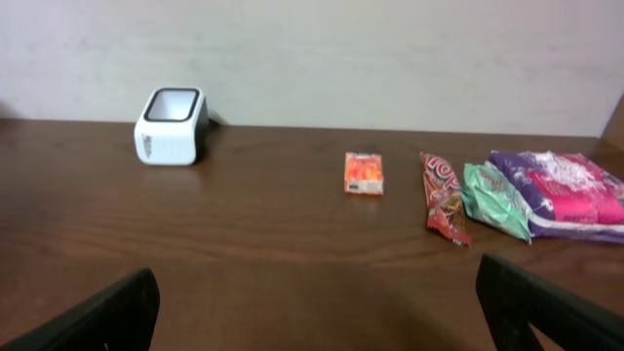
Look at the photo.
The straight-line distance between the gripper tips and the red sachet is 32.3 cm.
Weighing the orange box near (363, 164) against the white box-shaped scanner, the one closer to the hand is the orange box.
